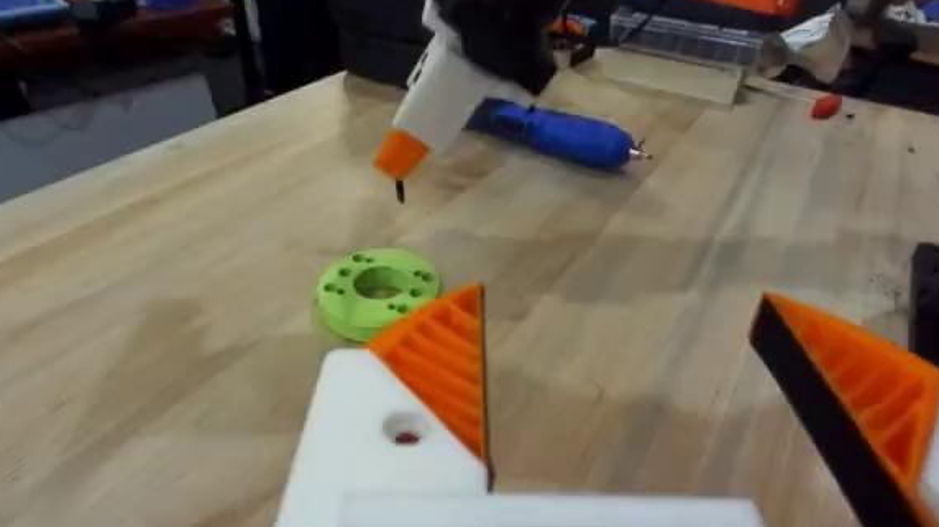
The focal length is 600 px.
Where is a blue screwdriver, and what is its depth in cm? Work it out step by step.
Pixel: (580, 140)
Edge pixels: (554, 155), (567, 114)
Span in pixels = sqrt((567 - 554)**2 + (155 - 114)**2) = 43 px
Physical span ~ 4.4 cm
Depth = focal length * physical span / span in pixels = 600 * 4.4 / 43 = 61.4 cm
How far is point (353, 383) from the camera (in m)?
0.12
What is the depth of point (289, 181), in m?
0.58
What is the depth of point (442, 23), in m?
0.31
